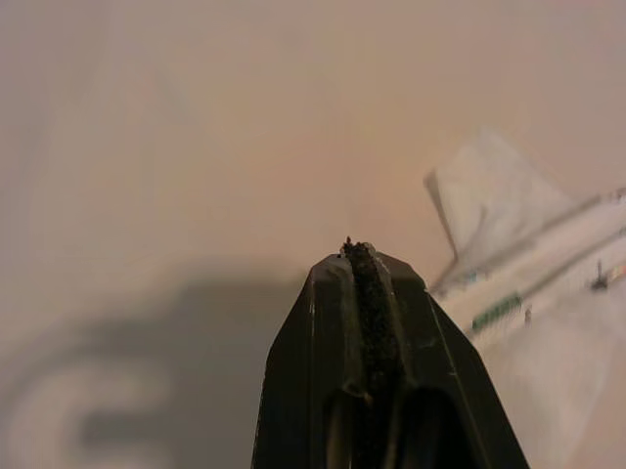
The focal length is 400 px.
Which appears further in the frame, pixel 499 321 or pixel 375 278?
pixel 499 321

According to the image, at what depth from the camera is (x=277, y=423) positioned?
2.21 inches

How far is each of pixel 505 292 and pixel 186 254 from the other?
0.114 metres

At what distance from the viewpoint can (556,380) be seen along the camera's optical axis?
131 mm

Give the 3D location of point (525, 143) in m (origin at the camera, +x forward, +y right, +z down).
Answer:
(0.179, 0.097, -0.038)

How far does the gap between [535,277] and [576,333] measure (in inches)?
0.91

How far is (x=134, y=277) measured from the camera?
0.136 metres

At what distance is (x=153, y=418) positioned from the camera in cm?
11.6

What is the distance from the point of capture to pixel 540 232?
153mm

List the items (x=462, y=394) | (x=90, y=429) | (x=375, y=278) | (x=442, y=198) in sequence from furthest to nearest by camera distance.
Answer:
(x=442, y=198)
(x=90, y=429)
(x=375, y=278)
(x=462, y=394)

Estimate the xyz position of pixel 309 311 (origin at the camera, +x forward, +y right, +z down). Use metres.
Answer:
(0.070, -0.001, 0.015)

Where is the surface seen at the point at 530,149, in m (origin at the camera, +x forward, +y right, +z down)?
(0.177, 0.098, -0.035)

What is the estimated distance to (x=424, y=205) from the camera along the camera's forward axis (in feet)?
0.519

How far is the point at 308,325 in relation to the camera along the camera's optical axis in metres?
0.068

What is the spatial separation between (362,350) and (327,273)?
0.019 metres

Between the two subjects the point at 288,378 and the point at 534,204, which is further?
the point at 534,204

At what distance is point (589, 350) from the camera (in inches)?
5.35

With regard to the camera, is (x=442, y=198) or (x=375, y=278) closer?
(x=375, y=278)

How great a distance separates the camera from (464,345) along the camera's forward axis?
2.66 inches

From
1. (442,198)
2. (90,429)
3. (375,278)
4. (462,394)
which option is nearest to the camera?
(462,394)

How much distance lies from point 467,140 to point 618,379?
106 mm

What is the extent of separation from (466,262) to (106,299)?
0.416 feet

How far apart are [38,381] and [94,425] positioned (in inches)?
0.88
